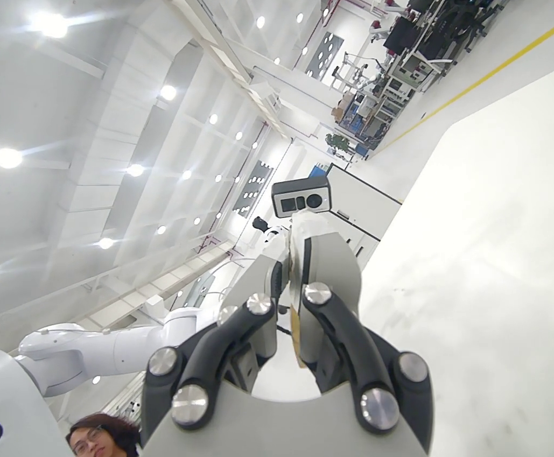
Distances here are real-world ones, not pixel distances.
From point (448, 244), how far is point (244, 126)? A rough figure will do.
6.34 metres
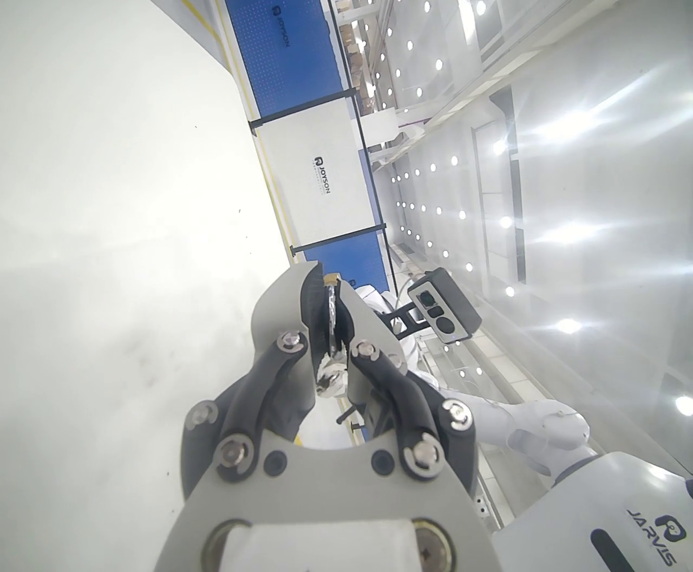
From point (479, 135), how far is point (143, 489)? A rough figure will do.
6.53 metres
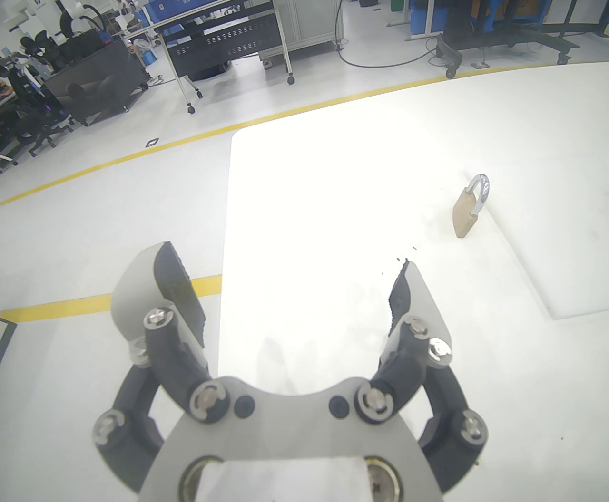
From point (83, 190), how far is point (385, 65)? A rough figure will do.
3.09 metres
